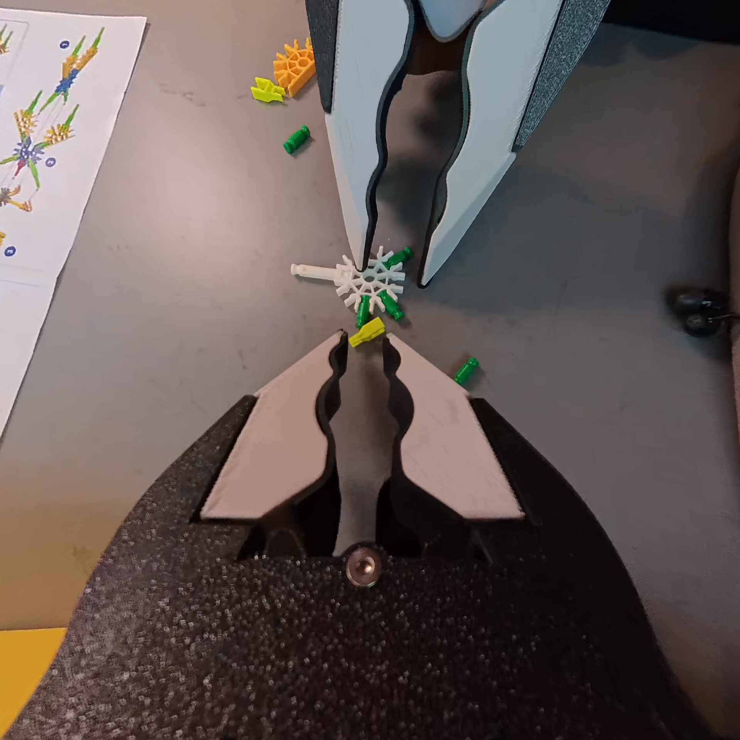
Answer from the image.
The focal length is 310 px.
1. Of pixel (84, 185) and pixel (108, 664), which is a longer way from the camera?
pixel (84, 185)
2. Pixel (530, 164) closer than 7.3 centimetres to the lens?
No
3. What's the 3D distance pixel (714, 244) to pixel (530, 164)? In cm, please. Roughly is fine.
10
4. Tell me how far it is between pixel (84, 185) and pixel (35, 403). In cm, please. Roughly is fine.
13
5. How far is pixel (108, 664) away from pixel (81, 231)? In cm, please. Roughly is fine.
23
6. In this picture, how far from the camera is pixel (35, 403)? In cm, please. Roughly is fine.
17
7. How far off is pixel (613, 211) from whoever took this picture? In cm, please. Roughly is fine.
17
